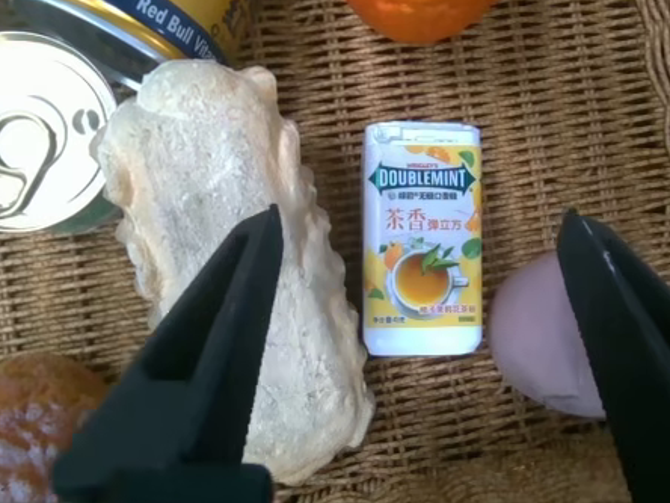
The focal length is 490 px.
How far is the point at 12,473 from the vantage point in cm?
14.6

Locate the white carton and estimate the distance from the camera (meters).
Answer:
(423,234), 0.162 meters

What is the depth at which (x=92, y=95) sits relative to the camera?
0.170m

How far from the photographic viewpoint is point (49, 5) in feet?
0.481

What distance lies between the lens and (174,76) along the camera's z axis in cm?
14.3

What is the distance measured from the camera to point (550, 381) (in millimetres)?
165

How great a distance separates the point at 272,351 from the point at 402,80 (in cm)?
12.7

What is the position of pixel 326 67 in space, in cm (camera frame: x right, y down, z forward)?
(-0.3, -7.8, 21.0)

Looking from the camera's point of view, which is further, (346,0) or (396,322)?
(346,0)

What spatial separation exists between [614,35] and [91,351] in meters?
0.266

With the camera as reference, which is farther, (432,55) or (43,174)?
(432,55)

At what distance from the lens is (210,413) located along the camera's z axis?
0.075 metres

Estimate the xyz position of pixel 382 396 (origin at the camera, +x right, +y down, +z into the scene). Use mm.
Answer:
(20, 61, 205)

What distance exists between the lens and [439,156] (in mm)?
163

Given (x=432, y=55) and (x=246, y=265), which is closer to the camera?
(x=246, y=265)

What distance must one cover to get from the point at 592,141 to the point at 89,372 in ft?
0.748

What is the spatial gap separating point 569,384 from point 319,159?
0.130m

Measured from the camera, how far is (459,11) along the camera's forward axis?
0.578 ft
